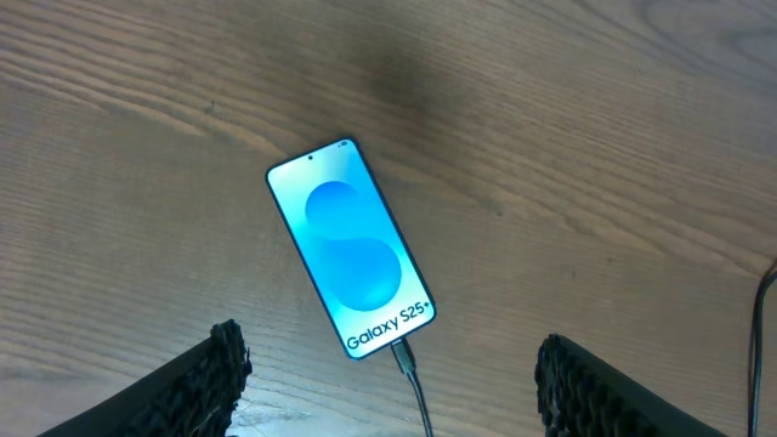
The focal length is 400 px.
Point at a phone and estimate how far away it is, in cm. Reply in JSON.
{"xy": [344, 230], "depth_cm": 30.1}
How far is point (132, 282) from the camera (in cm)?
27.7
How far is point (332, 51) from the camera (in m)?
0.332
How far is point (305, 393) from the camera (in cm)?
28.6
